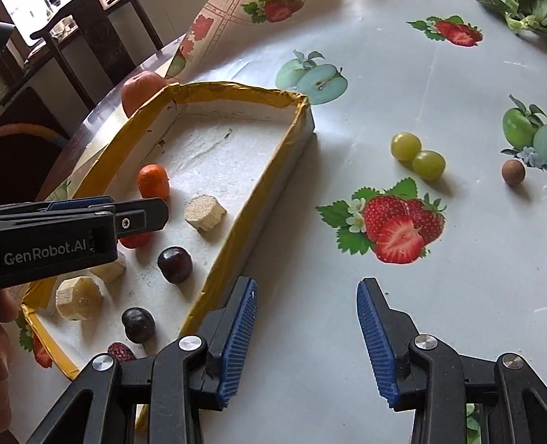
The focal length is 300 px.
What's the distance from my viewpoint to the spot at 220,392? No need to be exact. The depth is 7 cm.
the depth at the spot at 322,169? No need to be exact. 25 cm.
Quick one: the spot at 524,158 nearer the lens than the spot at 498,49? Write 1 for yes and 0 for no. 1
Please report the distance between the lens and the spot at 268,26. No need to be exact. 37 cm, roughly.
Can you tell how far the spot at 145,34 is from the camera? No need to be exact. Close to 98 cm.
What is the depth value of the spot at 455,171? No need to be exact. About 21 cm from the camera.
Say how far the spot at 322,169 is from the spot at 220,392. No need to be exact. Close to 21 cm.
